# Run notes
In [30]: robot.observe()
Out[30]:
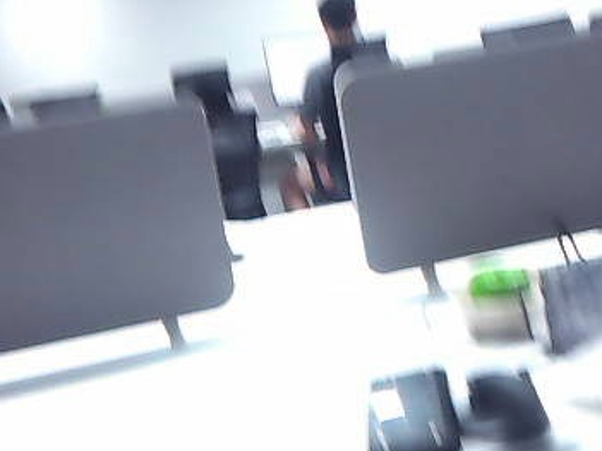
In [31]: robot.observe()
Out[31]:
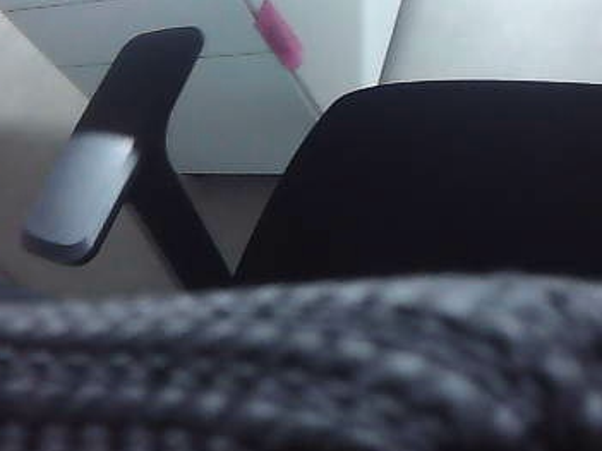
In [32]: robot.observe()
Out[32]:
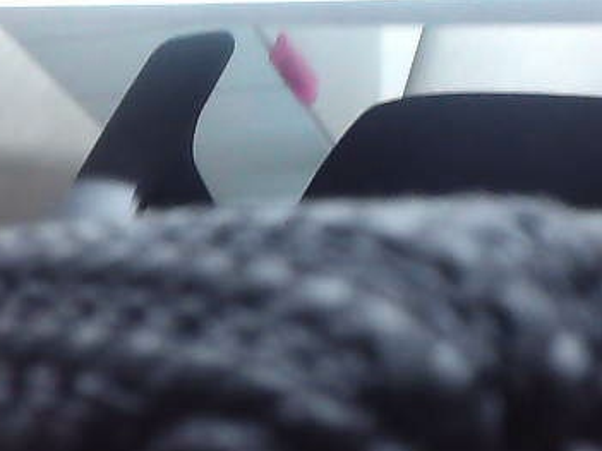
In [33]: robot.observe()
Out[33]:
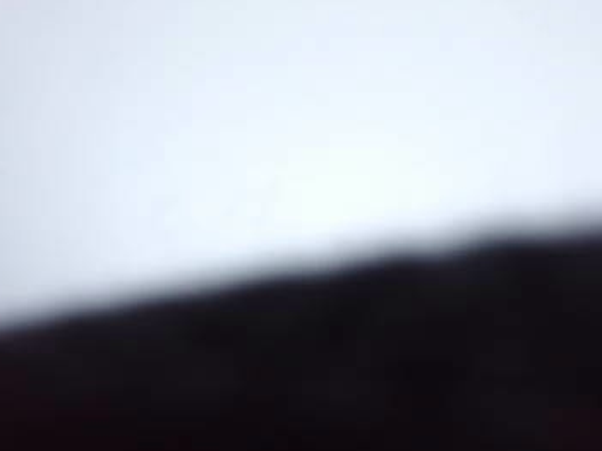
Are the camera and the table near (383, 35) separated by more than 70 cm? no
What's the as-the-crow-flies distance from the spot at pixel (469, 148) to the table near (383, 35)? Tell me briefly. Roughly 11.0 cm in a straight line.
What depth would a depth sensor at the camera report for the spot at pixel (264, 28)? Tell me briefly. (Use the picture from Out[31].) I'd say 113.0 cm.
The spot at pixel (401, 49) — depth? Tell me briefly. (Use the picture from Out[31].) Close to 153.0 cm.
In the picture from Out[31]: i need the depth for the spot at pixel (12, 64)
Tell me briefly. 214.3 cm, roughly.
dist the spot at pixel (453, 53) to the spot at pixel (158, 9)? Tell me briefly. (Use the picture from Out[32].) That's roughly 107.5 cm.
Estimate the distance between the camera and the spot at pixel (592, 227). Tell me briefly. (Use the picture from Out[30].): Estimated at 133.8 cm.
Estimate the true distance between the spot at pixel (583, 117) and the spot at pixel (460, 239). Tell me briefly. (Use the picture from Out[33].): Roughly 7.7 cm.
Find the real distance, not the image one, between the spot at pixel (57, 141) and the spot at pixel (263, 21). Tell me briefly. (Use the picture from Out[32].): Roughly 159.8 cm in a straight line.
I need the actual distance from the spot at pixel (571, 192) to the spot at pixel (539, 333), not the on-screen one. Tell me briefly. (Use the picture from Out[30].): I get 38.5 cm.
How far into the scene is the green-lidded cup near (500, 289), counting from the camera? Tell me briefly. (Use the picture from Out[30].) It's about 102.9 cm away.
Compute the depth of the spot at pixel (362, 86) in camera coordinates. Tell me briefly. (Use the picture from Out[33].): Roughly 40.0 cm.
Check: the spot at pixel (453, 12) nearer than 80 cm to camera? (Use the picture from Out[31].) no
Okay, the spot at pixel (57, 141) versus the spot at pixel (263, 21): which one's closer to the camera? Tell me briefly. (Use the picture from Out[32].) Looks like the spot at pixel (263, 21).
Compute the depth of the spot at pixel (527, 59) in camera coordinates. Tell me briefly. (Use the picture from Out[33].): About 35.8 cm.
